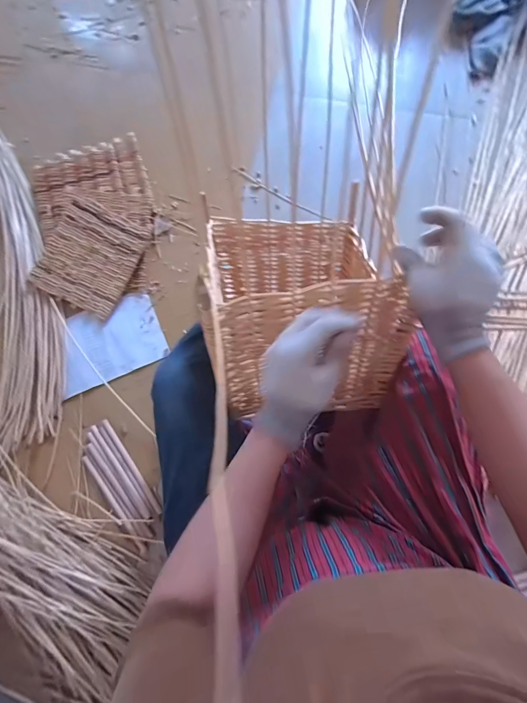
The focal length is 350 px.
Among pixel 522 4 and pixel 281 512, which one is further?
pixel 522 4

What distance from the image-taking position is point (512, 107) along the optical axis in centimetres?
107.4

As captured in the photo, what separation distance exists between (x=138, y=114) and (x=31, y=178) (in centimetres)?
39.2

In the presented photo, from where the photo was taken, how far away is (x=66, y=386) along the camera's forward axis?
92.9 centimetres

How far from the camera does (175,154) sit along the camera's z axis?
3.584 feet

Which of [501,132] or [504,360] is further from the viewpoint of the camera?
[501,132]

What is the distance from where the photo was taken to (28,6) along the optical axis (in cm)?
126.3

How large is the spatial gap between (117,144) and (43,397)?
790mm

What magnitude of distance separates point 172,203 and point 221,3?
774 millimetres

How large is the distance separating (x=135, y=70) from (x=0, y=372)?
1.060 meters

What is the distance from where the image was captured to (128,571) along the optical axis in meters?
0.812

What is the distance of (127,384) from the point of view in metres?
0.929

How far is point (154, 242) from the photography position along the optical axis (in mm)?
1023

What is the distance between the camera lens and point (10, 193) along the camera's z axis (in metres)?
1.064

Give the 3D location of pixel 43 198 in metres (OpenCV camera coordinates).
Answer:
(-0.651, -0.451, 1.041)

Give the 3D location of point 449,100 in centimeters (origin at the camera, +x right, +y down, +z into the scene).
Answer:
(59.5, -80.2, 112.5)

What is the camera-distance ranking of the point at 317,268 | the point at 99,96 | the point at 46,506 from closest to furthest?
the point at 317,268, the point at 46,506, the point at 99,96

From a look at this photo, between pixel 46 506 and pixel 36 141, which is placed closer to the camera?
pixel 46 506

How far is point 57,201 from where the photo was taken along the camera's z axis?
3.363 feet

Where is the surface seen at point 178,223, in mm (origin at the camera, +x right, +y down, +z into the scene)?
(-252, -378, 1044)

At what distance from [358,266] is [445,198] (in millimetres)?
583

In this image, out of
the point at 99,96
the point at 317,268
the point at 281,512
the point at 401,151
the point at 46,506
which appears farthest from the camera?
the point at 99,96

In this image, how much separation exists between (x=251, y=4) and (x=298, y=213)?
0.810 metres
